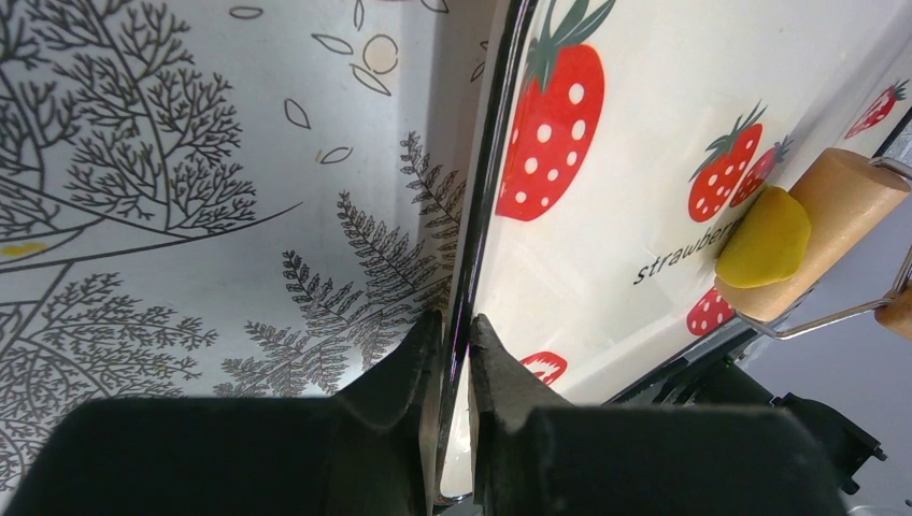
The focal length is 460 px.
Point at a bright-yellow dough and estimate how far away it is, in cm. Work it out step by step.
Location: (761, 257)
Edge pixels: (742, 287), (799, 202)
Size in pixels = √((799 - 742)² + (287 - 202)²) = 102 px
Actual size ≈ 5.2 cm
Depth = focal length · actual size / size in pixels = 460 · 5.2 / 102 = 23.5 cm
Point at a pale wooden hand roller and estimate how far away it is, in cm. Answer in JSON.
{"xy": [850, 188], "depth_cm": 21.9}
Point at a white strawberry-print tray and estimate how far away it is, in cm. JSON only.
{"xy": [685, 99], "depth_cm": 15.4}
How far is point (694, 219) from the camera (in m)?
0.22
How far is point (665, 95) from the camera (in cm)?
14.5
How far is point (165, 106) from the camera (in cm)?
7.2
